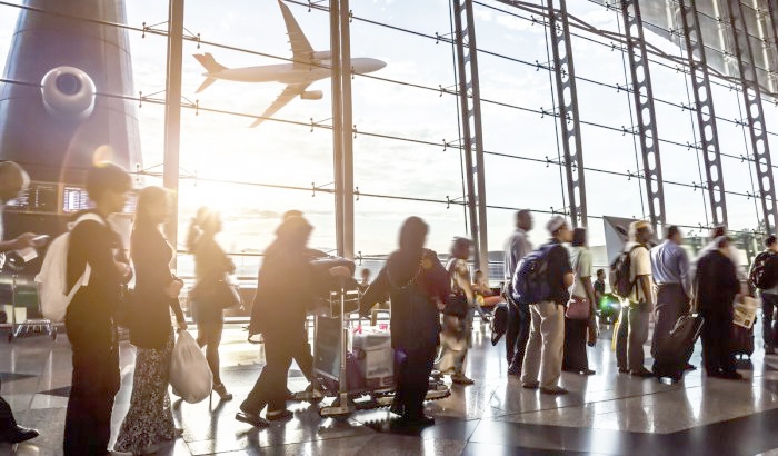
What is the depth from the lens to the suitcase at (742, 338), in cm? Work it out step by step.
Opposite edges: (740, 325), (740, 356)
True span across the line of sight ≈ 30.1 cm
Apparent span = 356 - 325 = 31 px
Focal length ≈ 540 px
Depth = focal length * true span / apparent span = 540 * 30.1 / 31 = 524.3 cm
